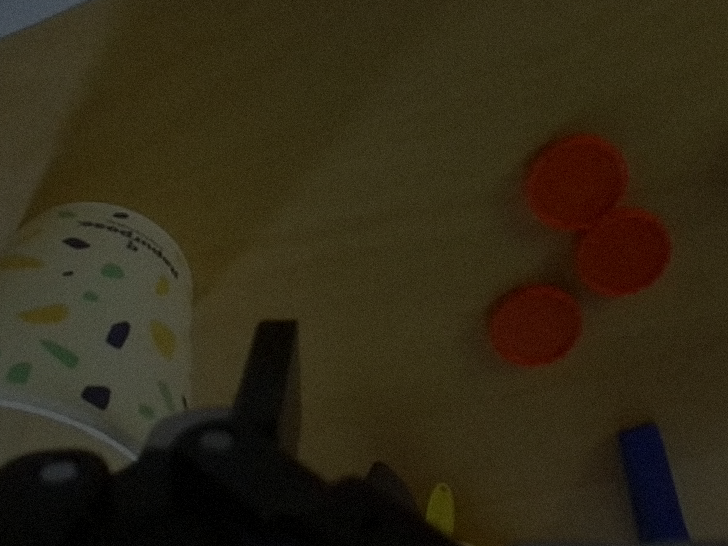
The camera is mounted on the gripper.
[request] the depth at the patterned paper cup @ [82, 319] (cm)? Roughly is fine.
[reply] 22
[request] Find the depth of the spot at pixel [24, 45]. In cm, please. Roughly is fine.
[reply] 25
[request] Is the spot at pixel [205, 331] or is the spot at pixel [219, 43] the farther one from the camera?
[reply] spot at pixel [205, 331]
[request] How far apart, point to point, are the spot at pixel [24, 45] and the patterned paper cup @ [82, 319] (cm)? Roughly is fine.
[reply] 9
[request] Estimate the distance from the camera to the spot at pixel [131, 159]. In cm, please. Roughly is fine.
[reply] 27
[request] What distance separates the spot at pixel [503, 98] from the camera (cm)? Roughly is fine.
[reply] 26
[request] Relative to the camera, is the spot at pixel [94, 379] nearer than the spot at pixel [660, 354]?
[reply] Yes
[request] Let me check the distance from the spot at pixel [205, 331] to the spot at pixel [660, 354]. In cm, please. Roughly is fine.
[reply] 16
